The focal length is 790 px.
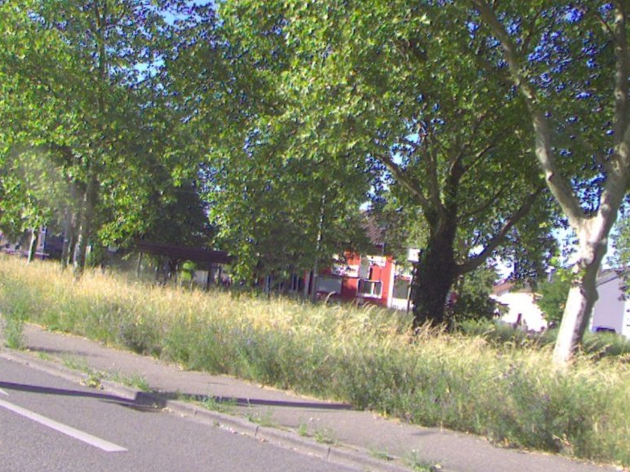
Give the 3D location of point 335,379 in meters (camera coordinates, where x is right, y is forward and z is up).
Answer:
(0.27, 11.34, -1.97)

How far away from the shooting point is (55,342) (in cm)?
1427

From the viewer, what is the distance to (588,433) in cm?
966

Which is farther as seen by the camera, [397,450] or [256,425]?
[256,425]

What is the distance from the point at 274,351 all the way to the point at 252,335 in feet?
1.35

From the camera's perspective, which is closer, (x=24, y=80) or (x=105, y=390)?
(x=105, y=390)

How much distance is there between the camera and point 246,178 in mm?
29964

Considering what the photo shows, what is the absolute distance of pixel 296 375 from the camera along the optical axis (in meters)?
11.5

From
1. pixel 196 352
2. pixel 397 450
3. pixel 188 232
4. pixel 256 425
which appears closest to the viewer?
pixel 397 450

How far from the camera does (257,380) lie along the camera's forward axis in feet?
38.6

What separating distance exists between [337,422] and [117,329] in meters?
6.07

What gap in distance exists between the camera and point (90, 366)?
454 inches

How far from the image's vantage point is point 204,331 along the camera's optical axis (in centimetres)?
1294

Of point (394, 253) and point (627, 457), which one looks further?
point (394, 253)

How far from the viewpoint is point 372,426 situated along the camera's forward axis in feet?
31.5

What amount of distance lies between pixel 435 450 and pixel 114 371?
5.16m

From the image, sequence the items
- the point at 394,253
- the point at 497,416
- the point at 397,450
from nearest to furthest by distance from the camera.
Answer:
the point at 397,450, the point at 497,416, the point at 394,253

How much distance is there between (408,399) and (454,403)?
0.70 meters

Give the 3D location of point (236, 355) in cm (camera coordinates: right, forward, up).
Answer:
(-128, 1249, -184)

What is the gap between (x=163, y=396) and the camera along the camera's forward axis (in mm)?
9976

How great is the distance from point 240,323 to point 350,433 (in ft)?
14.9

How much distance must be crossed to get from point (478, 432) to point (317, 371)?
255 centimetres

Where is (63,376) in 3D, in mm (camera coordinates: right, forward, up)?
(-3682, 11205, -1974)
